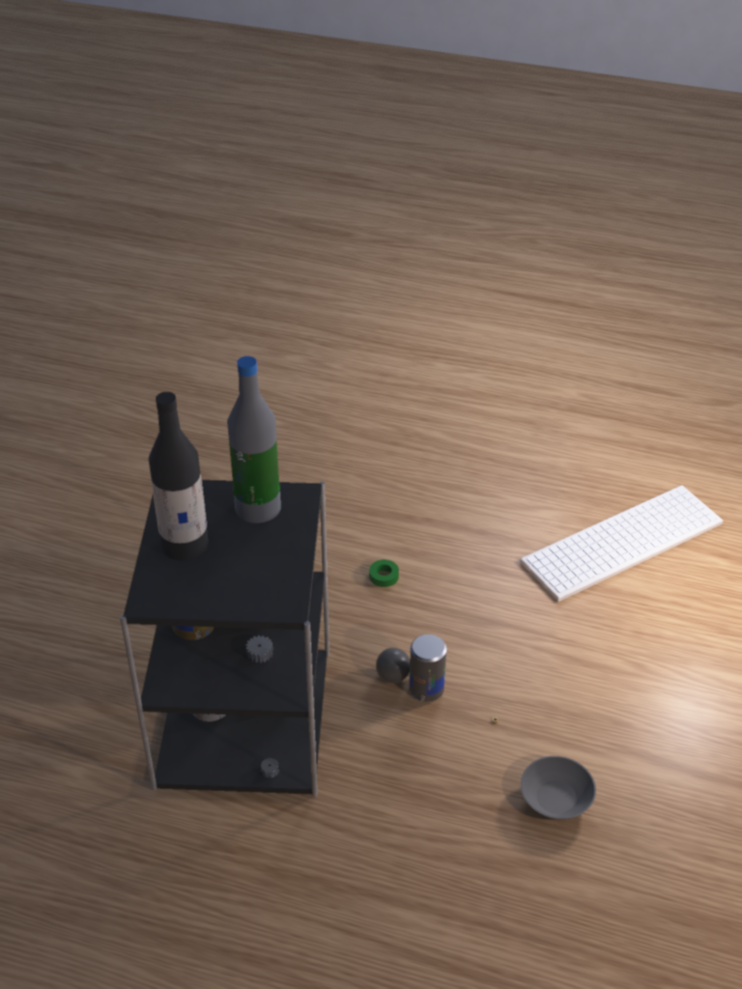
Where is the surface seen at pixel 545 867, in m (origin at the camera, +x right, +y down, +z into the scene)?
(0.291, 0.623, 2.235)

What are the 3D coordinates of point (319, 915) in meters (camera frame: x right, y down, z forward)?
(-0.084, 0.681, 2.171)

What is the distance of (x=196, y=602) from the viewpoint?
6.797 ft

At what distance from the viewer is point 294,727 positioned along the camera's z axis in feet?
7.969

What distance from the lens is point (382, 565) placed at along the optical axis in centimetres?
273.1

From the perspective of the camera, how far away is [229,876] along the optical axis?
2.222 meters

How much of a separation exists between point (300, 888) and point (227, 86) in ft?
9.636

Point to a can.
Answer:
[427,667]

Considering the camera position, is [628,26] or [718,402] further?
[628,26]

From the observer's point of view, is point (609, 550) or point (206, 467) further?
point (206, 467)

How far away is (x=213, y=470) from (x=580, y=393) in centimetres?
88.9

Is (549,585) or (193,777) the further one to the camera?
(549,585)

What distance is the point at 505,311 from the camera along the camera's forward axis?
3.421 meters

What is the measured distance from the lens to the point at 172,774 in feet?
7.723

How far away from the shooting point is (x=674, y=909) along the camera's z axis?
2179mm

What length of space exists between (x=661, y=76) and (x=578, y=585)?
2.344 meters

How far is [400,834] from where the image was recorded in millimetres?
2282

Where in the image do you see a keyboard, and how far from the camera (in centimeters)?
(619, 543), 277.8 centimeters

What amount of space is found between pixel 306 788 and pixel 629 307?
1.672m
